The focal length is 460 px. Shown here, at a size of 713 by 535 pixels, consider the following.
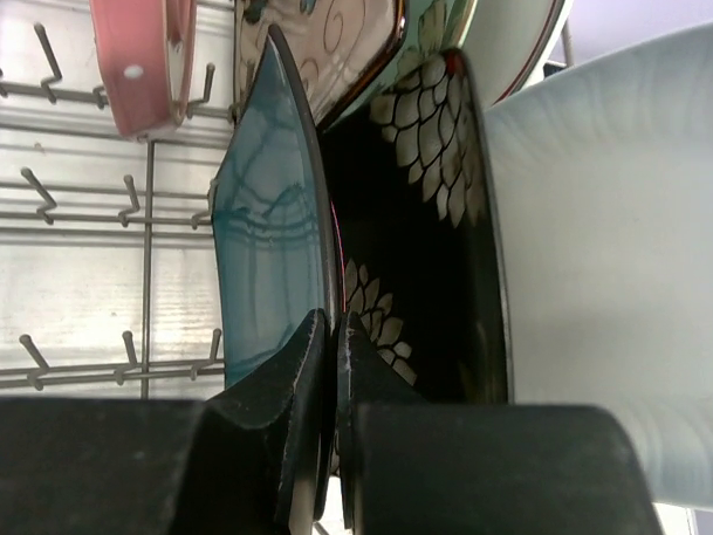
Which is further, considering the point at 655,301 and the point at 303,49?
the point at 303,49

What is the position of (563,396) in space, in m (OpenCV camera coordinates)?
(0.103, 0.064, 0.226)

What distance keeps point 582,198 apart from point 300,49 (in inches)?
6.49

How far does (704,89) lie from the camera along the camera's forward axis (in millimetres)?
183

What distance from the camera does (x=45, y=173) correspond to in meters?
0.32

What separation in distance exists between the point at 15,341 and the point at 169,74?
0.21 metres

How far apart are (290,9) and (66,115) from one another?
0.19 m

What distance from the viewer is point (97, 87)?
329 mm

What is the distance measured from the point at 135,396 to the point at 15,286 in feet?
0.35

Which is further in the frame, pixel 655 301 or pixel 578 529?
pixel 655 301

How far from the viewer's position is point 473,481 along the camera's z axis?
31 millimetres

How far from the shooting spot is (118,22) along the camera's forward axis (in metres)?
0.18

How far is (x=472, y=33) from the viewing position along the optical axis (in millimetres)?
292

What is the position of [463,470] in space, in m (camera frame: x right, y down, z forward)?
(0.007, 0.014, 0.032)

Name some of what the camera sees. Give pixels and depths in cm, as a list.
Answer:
- pink dotted plate (144, 54): 19.1 cm
- dark teal plate (266, 253): 19.2 cm
- cream floral square plate (324, 43): 21.1 cm
- large white oval plate (611, 242): 22.0 cm
- black floral plate (418, 253): 22.2 cm

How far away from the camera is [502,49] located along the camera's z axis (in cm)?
27.5

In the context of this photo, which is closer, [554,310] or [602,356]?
[602,356]

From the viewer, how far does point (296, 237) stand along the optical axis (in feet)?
0.53
